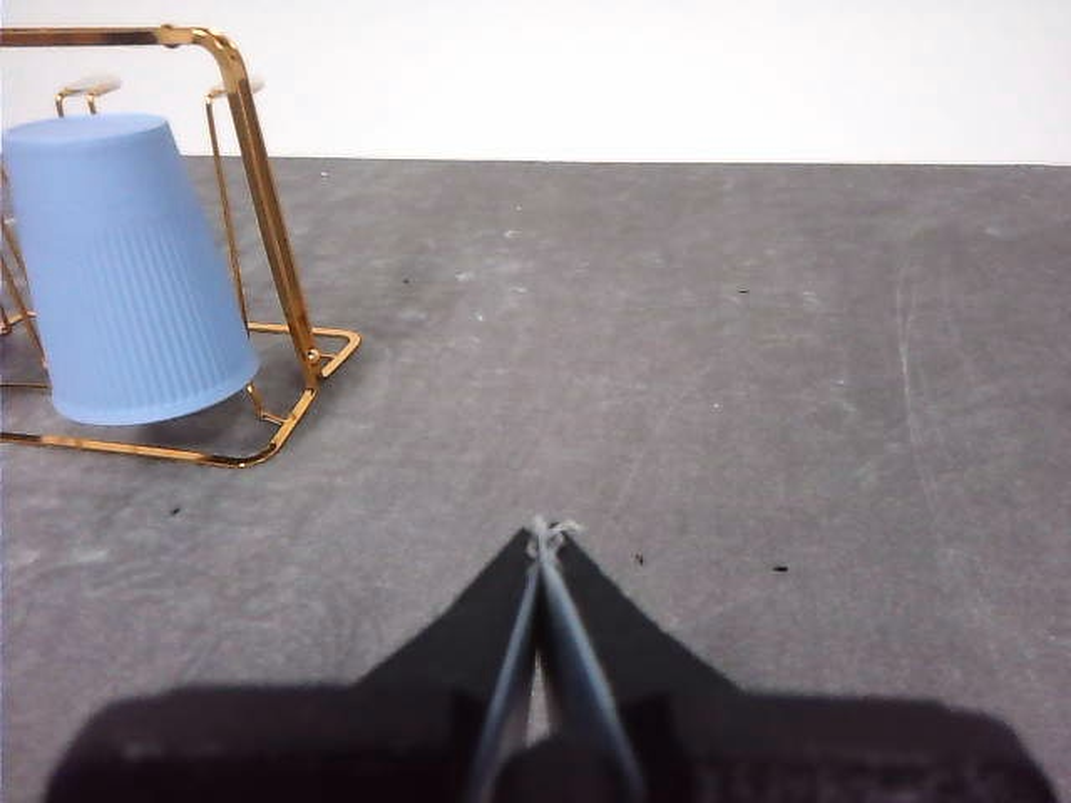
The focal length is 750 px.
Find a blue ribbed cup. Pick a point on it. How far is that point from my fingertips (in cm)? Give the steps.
Where the fingertips would meet: pixel (554, 580), depth: about 12.3 cm
Blue ribbed cup: pixel (139, 318), depth: about 28.9 cm
Forward = object depth - fingertip depth = 28.9 - 12.3 = 16.6 cm
Right of the fingertips: about -15.7 cm
Down from the fingertips: about -6.0 cm
Total distance = sqrt(forward^2 + right^2 + down^2) = sqrt(16.6^2 + (-15.7)^2 + (-6.0)^2) = 23.6 cm
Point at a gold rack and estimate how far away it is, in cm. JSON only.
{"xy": [318, 363], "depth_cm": 40.5}
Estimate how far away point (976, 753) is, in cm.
5.4
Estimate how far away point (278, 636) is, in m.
0.265
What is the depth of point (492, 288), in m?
0.497
